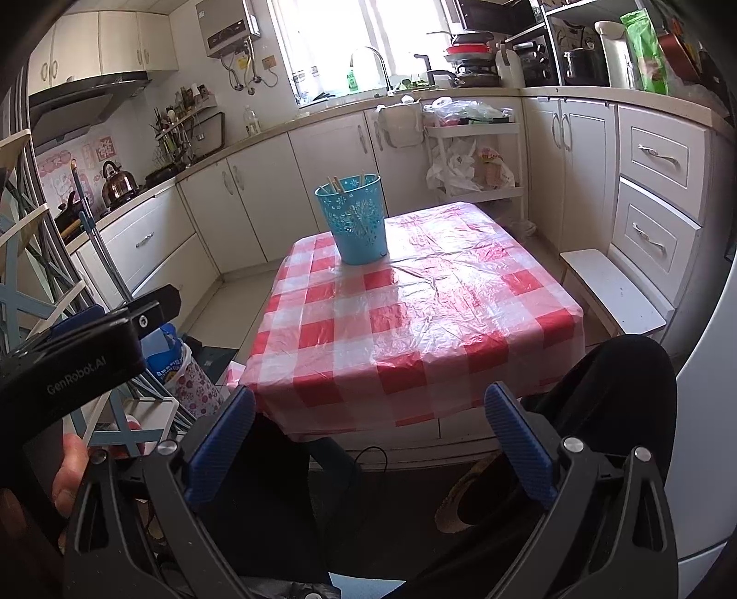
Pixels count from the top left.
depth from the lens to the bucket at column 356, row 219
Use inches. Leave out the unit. 20.0
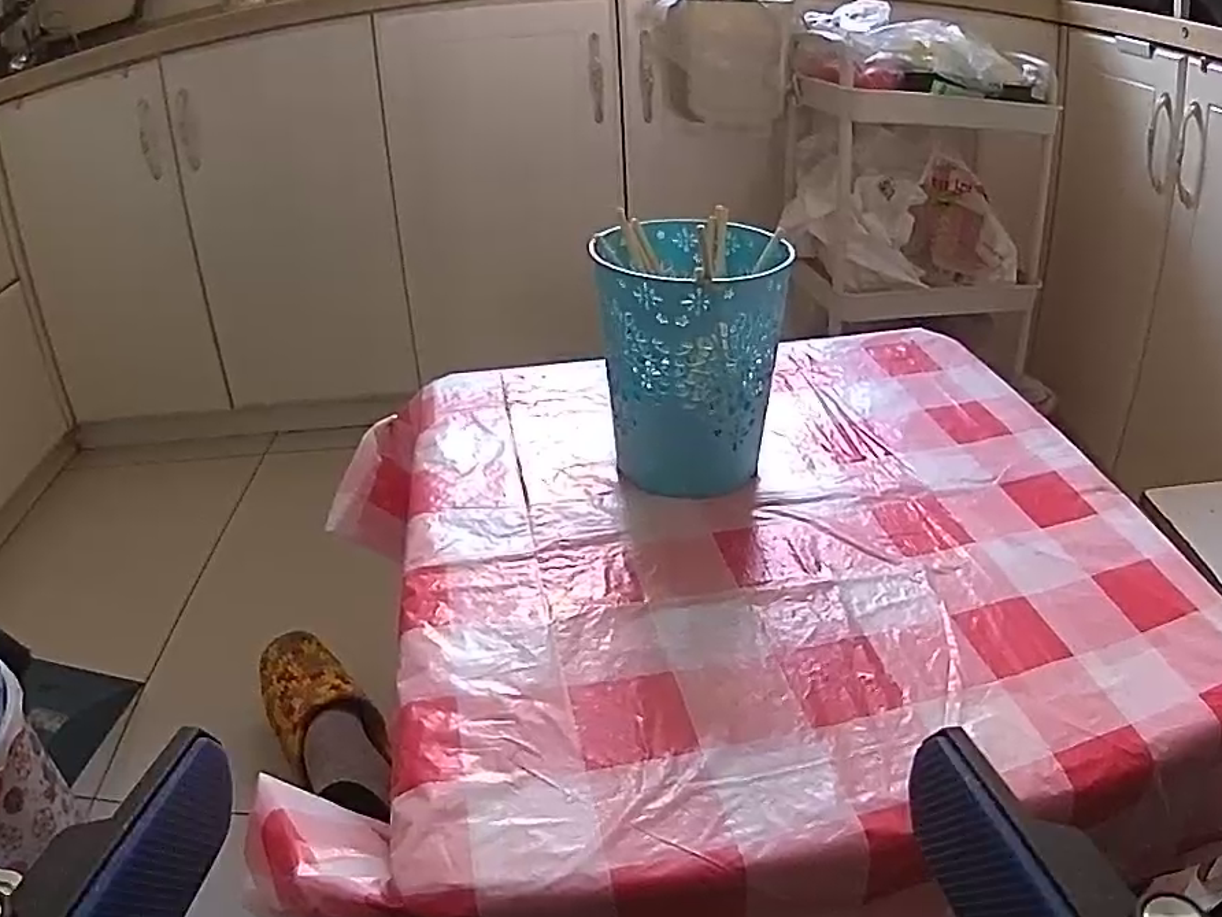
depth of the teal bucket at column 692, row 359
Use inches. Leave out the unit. 19.8
